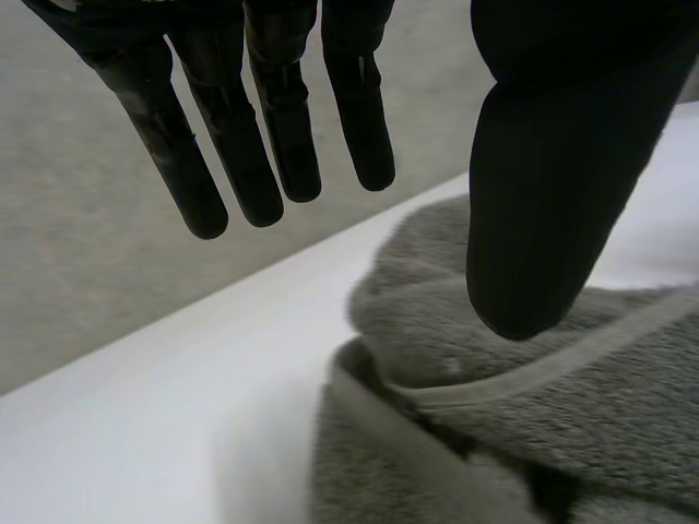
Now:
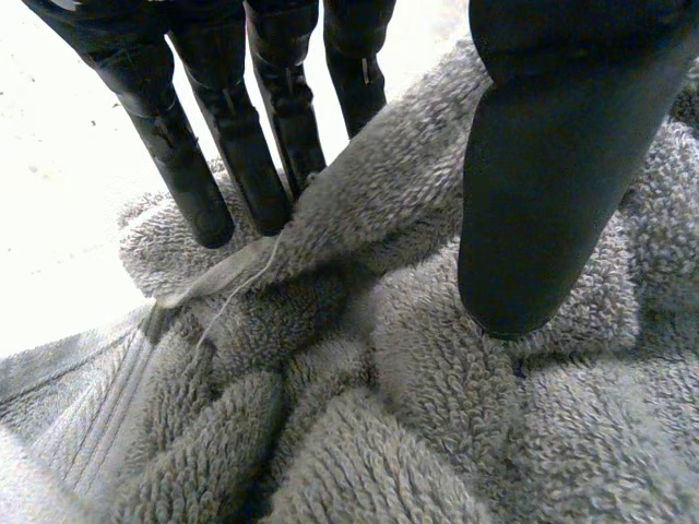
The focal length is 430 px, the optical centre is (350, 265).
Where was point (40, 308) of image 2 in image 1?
[304, 295]
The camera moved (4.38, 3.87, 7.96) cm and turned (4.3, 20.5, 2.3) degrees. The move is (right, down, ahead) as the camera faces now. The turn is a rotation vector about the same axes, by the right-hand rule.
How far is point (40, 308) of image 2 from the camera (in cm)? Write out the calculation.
Same point in image 1: (304, 295)
Lens distortion: small
Without the rotation = (304, 295) rotated by (-4.3, -20.5, -2.3) degrees = (136, 339)
Shift in x = 136 − 40 = 96 px
Pixels from centre = 136 − 350 = -214 px
Depth = (focal length × move right − pixels from centre × move ahead) / shift = (430 × 4.38 − (-214) × 7.96) / 96 = (1883.4 − (-1703.44)) / 96 = 3586.84 / 96 = 37.4 cm
